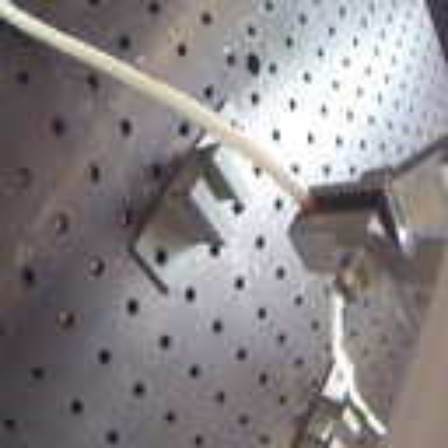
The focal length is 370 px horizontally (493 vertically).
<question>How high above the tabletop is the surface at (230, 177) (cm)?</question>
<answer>3 centimetres</answer>
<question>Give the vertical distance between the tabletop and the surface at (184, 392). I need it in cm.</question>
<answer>0 centimetres</answer>
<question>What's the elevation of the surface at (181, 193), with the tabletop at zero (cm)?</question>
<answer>2 centimetres</answer>
